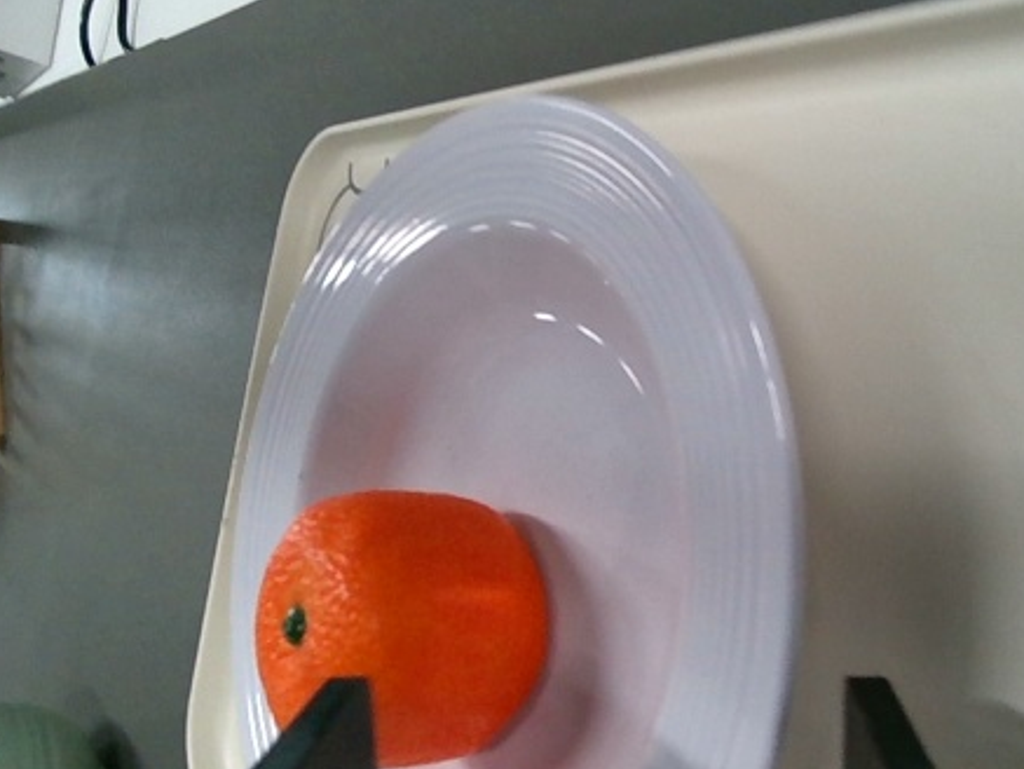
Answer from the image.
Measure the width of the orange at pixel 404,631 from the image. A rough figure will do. Just about 3 in.
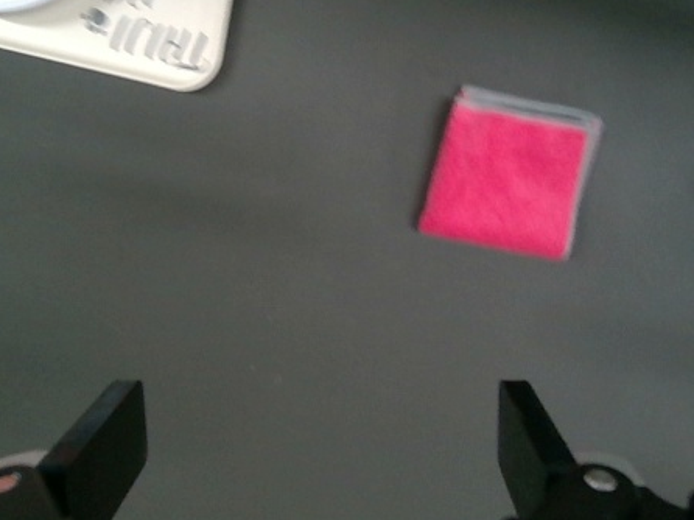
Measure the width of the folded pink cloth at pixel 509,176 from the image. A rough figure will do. Just about 5 in.
